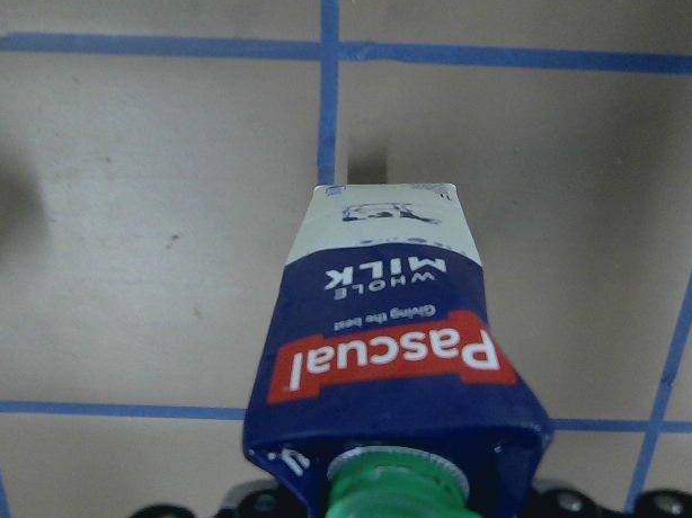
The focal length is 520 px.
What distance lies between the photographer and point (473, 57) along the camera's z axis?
28.8cm

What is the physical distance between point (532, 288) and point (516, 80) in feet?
0.422

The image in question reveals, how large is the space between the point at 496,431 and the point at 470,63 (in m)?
0.231

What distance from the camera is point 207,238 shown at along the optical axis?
0.325 metres

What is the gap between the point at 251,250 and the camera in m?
0.327

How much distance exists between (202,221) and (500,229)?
0.600ft

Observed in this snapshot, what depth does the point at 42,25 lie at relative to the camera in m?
0.283

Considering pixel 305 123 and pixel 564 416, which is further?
pixel 564 416

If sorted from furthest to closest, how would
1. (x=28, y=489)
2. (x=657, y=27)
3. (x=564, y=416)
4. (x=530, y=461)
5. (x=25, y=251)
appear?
(x=28, y=489)
(x=564, y=416)
(x=25, y=251)
(x=657, y=27)
(x=530, y=461)

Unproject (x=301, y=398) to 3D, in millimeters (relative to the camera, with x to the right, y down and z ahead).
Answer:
(-11, 33, 125)

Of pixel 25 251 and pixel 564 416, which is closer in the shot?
pixel 25 251

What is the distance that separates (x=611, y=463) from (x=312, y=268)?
1.074ft

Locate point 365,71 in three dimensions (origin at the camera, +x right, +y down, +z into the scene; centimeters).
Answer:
(1.1, -10.4, 29.1)

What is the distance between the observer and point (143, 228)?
1.058 feet

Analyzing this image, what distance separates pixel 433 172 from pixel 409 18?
0.278 feet

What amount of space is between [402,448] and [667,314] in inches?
11.81

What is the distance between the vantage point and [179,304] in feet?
1.117

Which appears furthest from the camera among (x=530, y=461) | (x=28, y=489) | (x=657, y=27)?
(x=28, y=489)

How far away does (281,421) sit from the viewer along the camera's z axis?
12.0cm

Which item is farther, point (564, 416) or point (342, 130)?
point (564, 416)

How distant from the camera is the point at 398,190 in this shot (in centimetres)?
24.5

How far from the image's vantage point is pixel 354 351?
134 mm

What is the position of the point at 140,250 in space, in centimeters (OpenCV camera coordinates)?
(-12.9, -0.5, 32.7)
